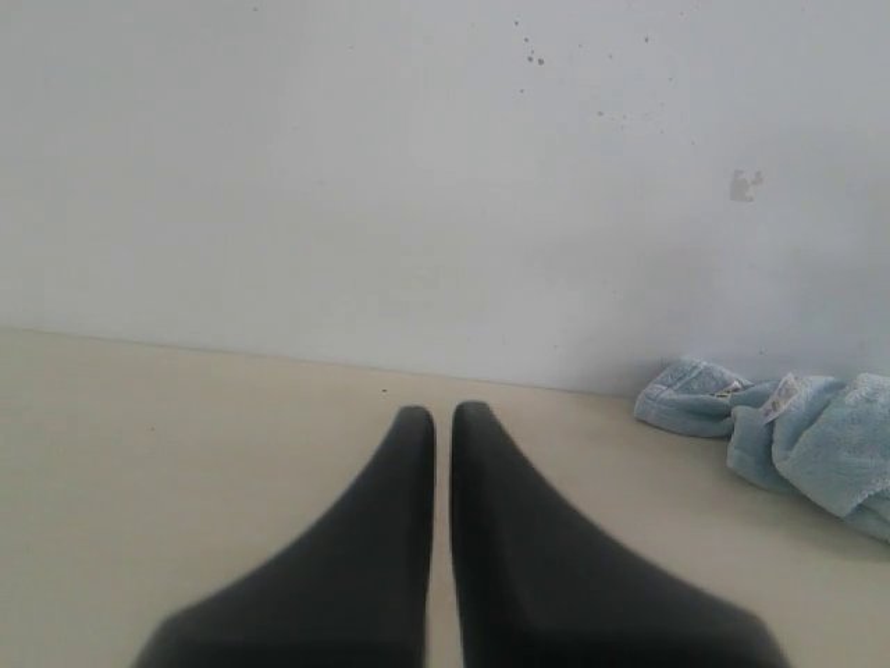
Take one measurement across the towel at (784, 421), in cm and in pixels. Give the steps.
Real size ≈ 10.1 cm
Edge pixels: (756, 485), (805, 375)
Size in the image = sqrt((805 - 756)^2 + (485 - 375)^2) = 120 px
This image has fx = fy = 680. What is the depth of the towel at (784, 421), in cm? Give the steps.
Distance from the camera = focal length * real size / size in the image = 680 * 10.1 / 120 = 57.2 cm
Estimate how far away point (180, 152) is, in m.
0.653
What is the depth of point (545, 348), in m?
0.726
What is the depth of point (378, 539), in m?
0.073
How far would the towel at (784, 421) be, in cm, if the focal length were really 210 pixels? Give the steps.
Distance from the camera = focal length * real size / size in the image = 210 * 10.1 / 120 = 17.7 cm
